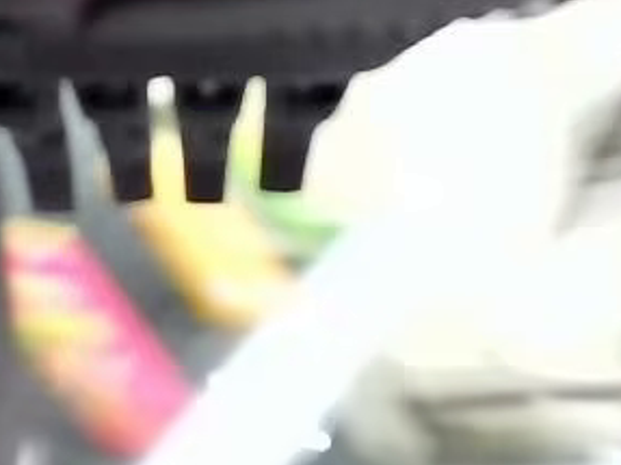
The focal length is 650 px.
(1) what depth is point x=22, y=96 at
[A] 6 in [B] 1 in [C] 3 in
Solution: [C]
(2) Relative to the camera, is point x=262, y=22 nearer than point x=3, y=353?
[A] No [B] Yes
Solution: [B]
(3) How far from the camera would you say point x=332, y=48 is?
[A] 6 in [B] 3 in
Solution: [B]
